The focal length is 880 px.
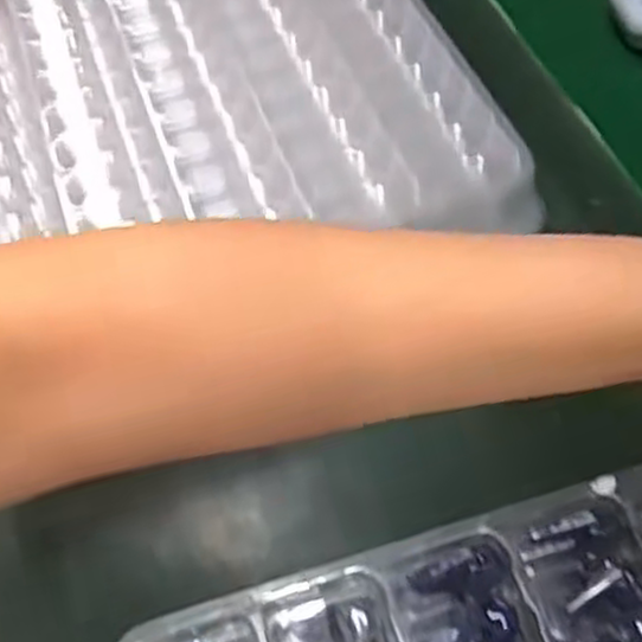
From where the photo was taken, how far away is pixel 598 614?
0.321 metres

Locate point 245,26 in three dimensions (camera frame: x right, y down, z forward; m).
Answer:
(-0.039, -0.155, 0.462)

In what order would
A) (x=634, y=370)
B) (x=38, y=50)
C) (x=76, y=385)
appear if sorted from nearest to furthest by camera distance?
(x=76, y=385) < (x=634, y=370) < (x=38, y=50)

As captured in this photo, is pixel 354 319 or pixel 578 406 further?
pixel 578 406

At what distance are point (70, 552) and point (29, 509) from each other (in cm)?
2.7

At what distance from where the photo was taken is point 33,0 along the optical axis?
1.548ft

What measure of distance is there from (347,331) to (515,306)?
48 millimetres

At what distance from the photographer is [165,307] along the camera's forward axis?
240 millimetres

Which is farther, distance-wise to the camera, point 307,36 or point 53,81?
point 307,36

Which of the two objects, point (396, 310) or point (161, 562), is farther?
point (161, 562)

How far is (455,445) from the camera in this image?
449 millimetres

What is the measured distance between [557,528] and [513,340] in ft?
0.366

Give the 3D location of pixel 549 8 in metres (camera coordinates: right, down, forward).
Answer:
(0.205, -0.280, 0.786)

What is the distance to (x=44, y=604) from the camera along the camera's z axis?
39.5 centimetres

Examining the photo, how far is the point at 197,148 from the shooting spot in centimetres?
40.9

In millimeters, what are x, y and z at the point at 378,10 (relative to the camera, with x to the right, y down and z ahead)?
(31, -166, 470)

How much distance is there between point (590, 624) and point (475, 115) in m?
0.225

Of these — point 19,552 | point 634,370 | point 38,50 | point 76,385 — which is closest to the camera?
point 76,385

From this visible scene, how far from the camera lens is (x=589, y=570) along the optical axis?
32.4cm

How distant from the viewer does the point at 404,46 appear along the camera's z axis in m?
0.453

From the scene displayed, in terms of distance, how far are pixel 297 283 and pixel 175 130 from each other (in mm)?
192

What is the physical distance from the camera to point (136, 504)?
16.10 inches

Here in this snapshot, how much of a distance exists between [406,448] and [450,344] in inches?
8.25
